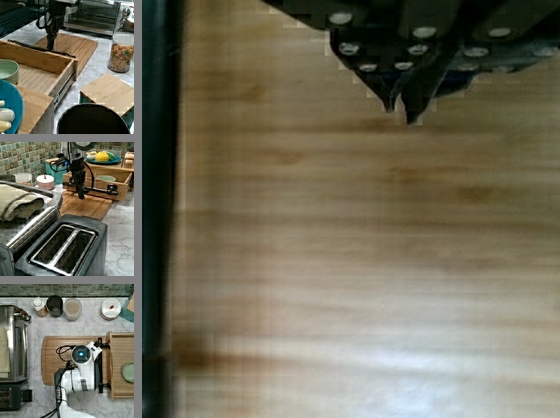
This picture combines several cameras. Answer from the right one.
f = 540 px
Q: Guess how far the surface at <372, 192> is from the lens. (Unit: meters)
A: The depth is 0.23 meters.
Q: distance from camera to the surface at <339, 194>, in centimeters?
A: The camera is 23 centimeters from the surface at <339, 194>.
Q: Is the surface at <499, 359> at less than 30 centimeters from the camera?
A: yes
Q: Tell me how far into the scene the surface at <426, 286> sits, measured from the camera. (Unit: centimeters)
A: 22 centimeters from the camera.
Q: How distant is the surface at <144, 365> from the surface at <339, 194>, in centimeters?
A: Close to 11 centimeters.
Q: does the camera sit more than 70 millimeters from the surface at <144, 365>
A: yes
